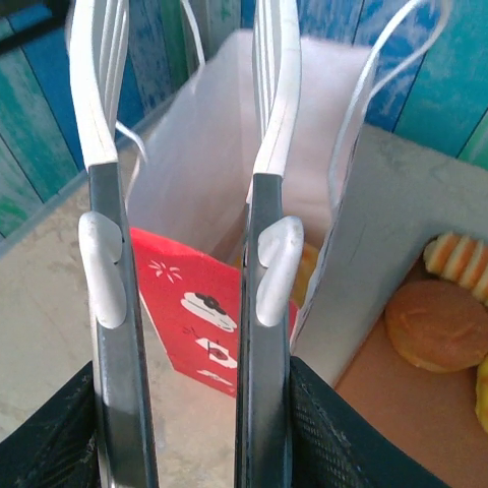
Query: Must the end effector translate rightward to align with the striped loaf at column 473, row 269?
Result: yes
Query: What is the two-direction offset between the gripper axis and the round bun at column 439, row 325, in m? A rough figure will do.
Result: right 0.24 m / down 0.17 m
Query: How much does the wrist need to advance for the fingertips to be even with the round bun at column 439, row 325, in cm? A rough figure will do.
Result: 23 cm
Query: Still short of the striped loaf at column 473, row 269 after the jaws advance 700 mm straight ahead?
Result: no
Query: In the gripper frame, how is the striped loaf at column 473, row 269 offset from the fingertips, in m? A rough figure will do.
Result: right 0.29 m / down 0.15 m / forward 0.29 m
